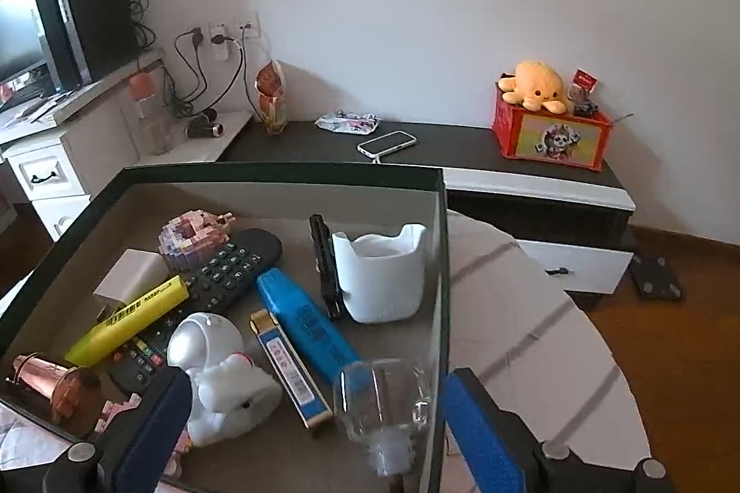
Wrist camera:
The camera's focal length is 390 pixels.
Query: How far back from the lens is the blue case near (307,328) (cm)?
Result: From the lens, the blue case near (307,328) is about 22.1cm away.
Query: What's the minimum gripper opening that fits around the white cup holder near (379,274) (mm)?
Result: The physical width of the white cup holder near (379,274) comes out to 51mm.
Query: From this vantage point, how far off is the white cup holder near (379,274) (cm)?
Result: Seen from the camera, the white cup holder near (379,274) lies at a depth of 21.2cm.
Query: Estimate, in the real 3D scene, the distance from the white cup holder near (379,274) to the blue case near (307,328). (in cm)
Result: The actual distance between the white cup holder near (379,274) and the blue case near (307,328) is close to 5.1cm.
